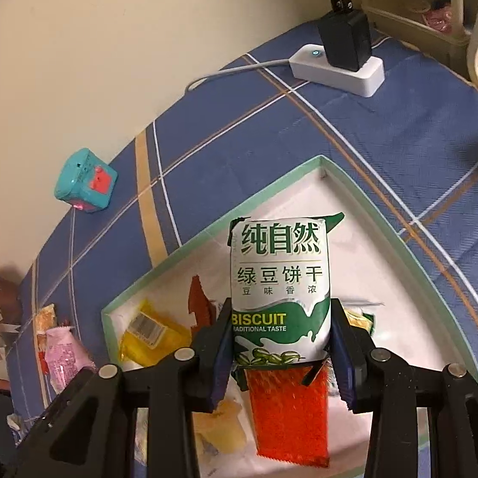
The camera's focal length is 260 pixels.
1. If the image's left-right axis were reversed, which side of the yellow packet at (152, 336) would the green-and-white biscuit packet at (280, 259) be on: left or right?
left
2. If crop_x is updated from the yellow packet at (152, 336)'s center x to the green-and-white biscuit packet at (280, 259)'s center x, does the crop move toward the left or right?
right
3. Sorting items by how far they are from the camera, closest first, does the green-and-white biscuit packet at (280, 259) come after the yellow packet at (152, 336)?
no
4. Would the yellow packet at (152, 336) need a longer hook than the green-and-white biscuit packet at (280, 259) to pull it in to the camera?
yes
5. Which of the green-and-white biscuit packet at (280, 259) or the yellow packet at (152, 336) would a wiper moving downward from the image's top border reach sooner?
the green-and-white biscuit packet
